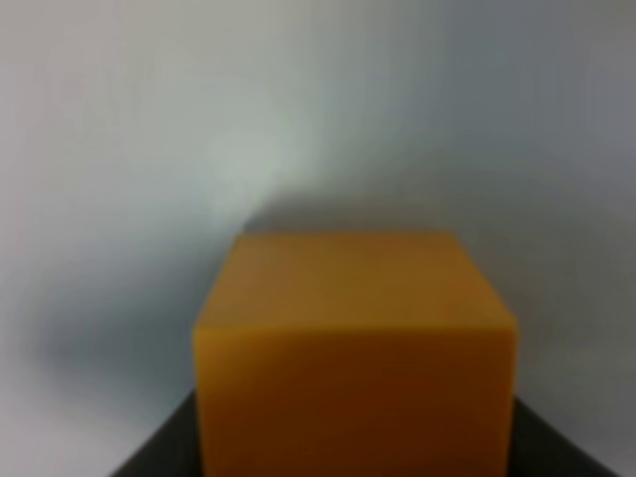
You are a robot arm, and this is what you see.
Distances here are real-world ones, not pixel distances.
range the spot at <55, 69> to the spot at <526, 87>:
10.1 cm
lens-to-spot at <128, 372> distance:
14.8 cm
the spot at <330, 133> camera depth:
13.2 cm
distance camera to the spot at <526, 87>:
12.6 cm
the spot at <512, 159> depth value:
13.0 cm
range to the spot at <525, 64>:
12.5 cm
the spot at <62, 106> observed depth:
13.4 cm
